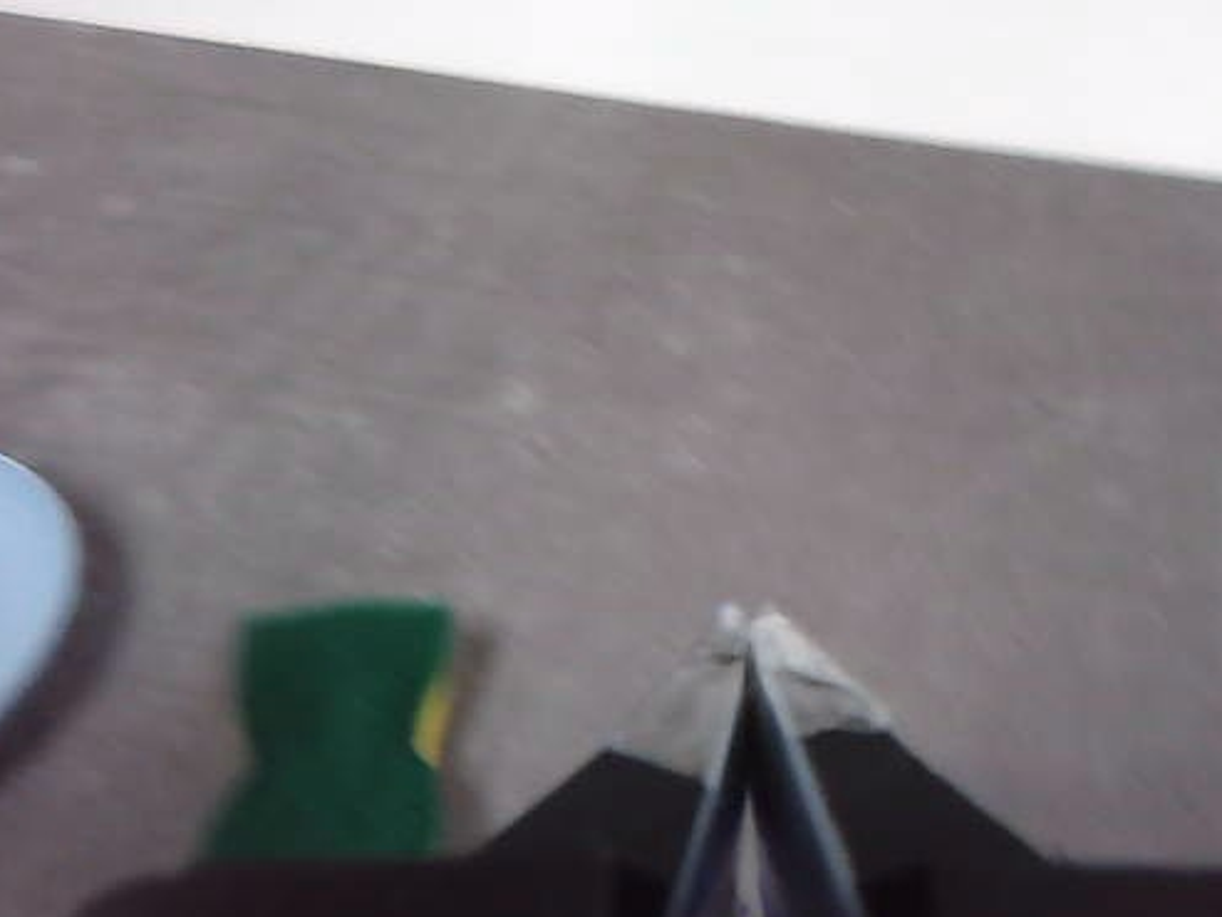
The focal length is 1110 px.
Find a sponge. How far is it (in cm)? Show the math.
Position in the image: (338, 727)
Edge pixels: (242, 717), (447, 753)
Size in pixels = √((447 − 242)² + (753 − 717)²) = 208 px
Physical size ≈ 6.3 cm
Distance from the camera = focal length × physical size ÷ size in pixels = 1110 × 6.3 ÷ 208 = 33.6 cm
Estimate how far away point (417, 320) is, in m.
0.57
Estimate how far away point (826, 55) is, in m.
0.75
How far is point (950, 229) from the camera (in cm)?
68.1
